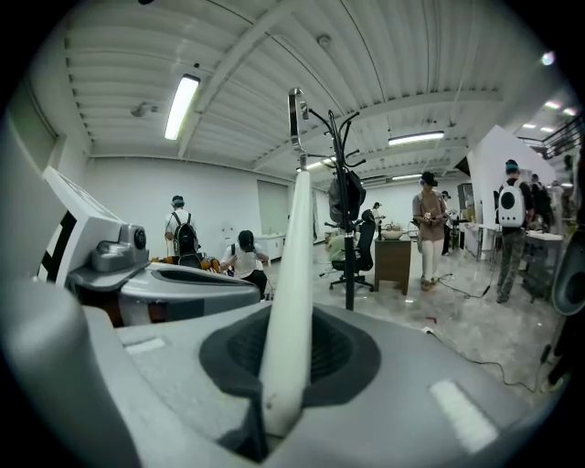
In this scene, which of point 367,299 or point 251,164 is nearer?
point 367,299

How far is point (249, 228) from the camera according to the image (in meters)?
3.778

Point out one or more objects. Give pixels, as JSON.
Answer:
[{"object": "white hanger", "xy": [297, 246]}]

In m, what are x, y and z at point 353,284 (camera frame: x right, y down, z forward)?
(0.357, 0.304, 0.761)

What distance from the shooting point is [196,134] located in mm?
1925

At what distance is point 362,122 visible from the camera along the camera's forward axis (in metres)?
2.116

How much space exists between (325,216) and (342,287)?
13.380 feet

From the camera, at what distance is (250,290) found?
4.31 inches

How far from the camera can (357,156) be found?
11.980 feet

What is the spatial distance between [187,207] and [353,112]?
3.765m

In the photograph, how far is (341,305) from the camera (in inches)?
64.63

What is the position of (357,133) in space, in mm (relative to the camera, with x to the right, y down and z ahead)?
(1431, -2227, 2515)

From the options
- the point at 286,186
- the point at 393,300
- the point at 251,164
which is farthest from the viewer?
the point at 286,186

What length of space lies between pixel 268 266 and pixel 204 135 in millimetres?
3394

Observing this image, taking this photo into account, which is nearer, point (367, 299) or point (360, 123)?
point (367, 299)

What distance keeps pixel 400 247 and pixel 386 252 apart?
21.0 centimetres

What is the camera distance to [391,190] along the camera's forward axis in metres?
4.764

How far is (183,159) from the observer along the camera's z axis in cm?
226.4
